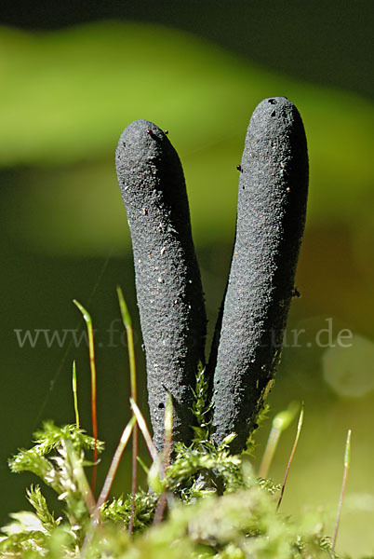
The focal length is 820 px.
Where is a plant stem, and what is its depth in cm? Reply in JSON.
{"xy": [134, 396], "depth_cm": 11.3}
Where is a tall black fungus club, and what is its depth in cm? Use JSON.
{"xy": [260, 267], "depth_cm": 12.1}
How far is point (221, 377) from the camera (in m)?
0.126
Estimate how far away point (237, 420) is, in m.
0.127
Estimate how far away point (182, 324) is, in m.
0.126
